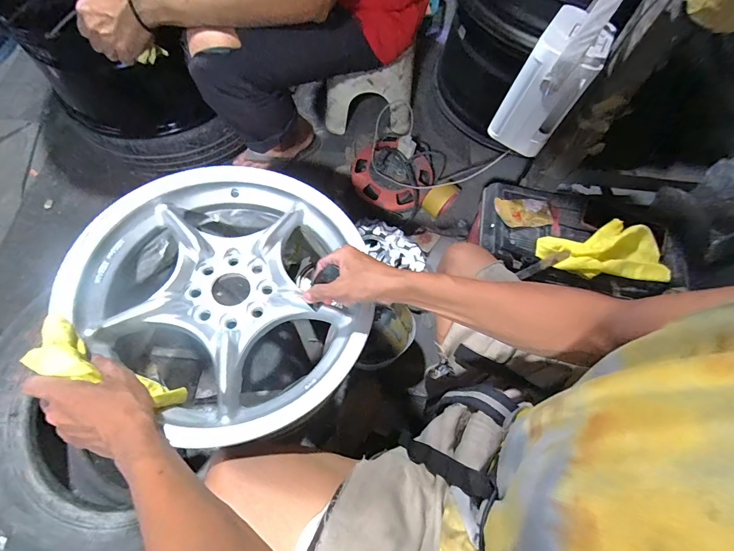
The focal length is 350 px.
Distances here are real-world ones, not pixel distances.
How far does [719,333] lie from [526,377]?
0.259 m

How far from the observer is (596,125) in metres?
0.607

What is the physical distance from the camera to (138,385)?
391 millimetres

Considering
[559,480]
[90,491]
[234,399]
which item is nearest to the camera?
[559,480]

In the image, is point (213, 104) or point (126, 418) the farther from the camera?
point (213, 104)

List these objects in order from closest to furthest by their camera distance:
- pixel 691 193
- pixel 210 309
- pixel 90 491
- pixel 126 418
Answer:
pixel 126 418 < pixel 210 309 < pixel 90 491 < pixel 691 193

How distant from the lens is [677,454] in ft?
0.644

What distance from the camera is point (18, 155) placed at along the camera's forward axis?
3.050ft

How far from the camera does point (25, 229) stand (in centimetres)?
85.8

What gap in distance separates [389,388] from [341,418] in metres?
0.119

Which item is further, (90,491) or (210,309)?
(90,491)

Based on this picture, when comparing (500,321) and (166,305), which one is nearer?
(500,321)

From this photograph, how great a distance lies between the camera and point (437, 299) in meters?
0.426

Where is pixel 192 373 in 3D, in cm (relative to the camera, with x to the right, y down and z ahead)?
(-37.4, 20.9, 75.0)

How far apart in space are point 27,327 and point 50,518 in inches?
12.75

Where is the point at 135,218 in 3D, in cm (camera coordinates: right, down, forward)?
(-34.6, -8.4, 52.2)

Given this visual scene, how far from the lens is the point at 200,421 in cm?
43.0

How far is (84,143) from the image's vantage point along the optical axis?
3.082 feet

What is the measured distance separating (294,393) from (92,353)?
0.827ft

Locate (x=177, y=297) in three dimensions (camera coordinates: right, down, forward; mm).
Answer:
(-257, 30, 476)

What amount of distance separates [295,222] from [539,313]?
387 mm

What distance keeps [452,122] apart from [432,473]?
2.968 ft

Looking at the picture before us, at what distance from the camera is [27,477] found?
54.6cm
